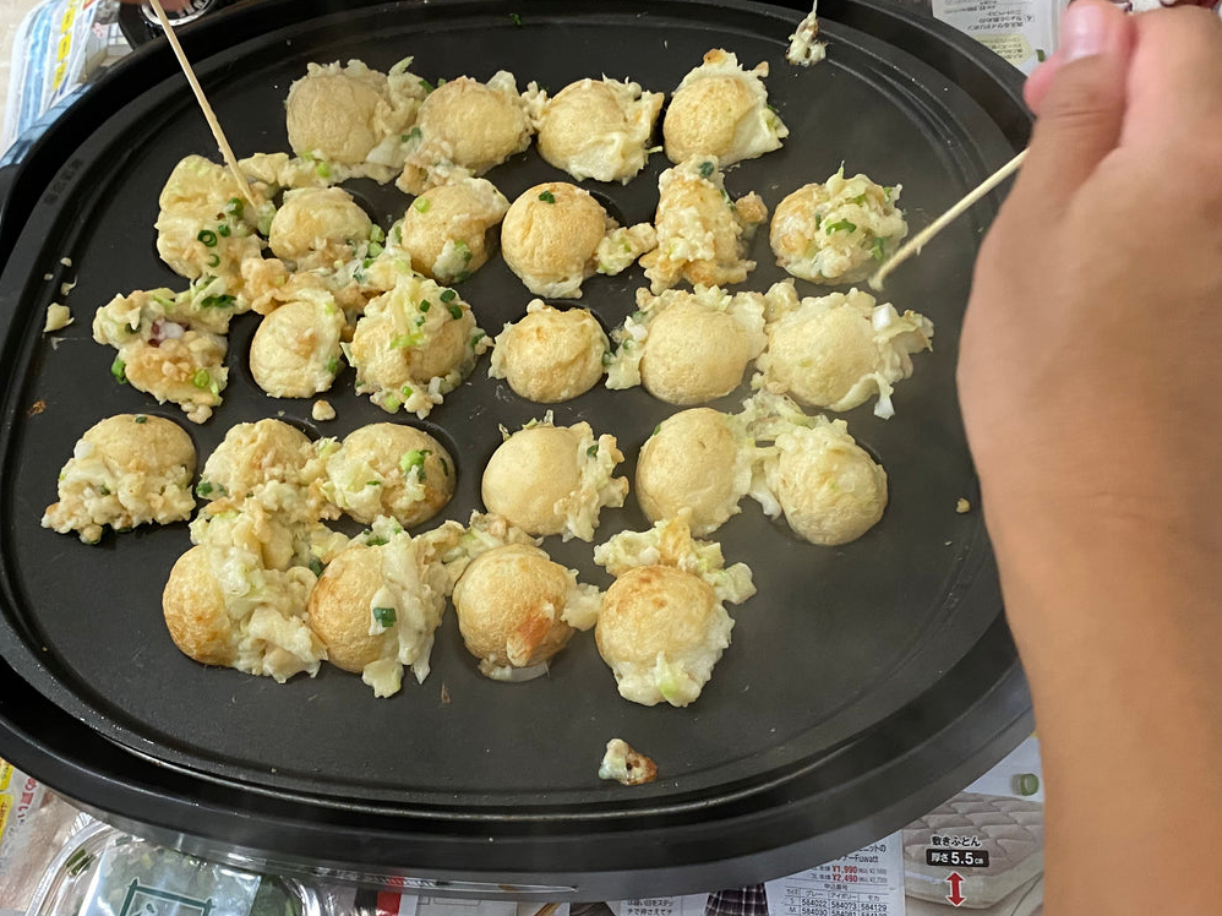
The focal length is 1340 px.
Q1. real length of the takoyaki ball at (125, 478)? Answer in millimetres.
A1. 65 millimetres

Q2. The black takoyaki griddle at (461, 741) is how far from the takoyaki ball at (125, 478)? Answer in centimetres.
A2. 16.7 centimetres

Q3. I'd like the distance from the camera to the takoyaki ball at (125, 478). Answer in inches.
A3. 20.1 inches

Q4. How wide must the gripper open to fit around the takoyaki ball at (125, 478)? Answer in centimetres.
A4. 4.3 centimetres

